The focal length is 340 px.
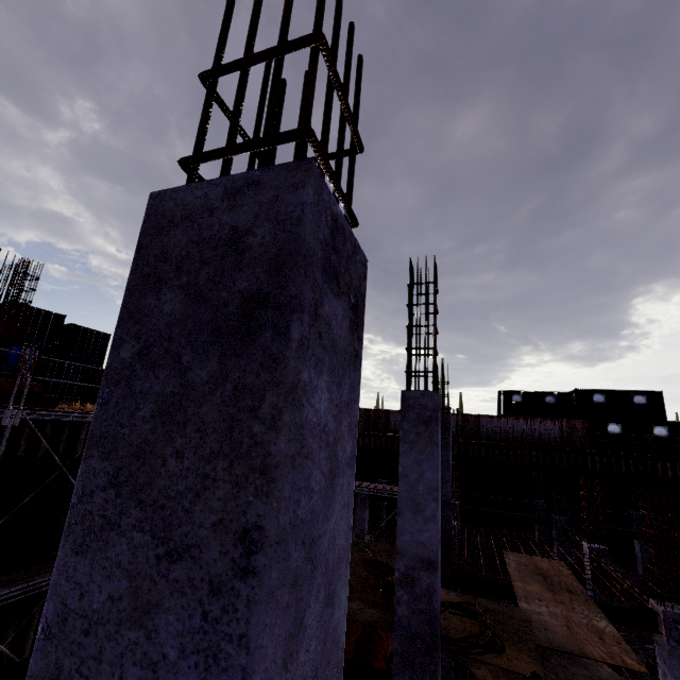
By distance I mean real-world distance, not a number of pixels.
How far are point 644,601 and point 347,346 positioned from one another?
1224 centimetres

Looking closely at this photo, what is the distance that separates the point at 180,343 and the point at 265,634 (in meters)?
0.70

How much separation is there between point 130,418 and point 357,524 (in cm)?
2123

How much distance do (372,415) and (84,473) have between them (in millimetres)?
32997

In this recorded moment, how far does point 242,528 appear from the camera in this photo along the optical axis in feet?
2.39

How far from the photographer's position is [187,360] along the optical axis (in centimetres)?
90

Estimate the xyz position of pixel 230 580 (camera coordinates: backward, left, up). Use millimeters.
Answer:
(-709, 229, -502)

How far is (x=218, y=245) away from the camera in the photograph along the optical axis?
0.98 m

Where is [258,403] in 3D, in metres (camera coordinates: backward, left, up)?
(-0.80, 0.19, -0.15)

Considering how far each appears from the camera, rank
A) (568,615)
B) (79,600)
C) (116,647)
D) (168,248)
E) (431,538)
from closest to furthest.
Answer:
(116,647) < (79,600) < (168,248) < (431,538) < (568,615)

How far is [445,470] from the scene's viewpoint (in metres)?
9.64

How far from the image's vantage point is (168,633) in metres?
0.72

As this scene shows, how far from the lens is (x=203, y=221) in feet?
3.37

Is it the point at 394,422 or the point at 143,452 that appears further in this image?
the point at 394,422

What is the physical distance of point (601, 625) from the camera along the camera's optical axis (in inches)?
269

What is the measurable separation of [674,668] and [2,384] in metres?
17.9

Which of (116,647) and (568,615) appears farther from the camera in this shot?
(568,615)

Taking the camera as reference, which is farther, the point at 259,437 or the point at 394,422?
the point at 394,422

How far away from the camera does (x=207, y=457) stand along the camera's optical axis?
805 millimetres

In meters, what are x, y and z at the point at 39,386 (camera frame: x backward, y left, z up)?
(-10.72, 9.46, -1.46)

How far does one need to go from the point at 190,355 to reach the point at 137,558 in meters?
0.49

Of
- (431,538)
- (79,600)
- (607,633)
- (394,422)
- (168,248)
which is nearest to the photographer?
(79,600)

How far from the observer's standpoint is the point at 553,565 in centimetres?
1002
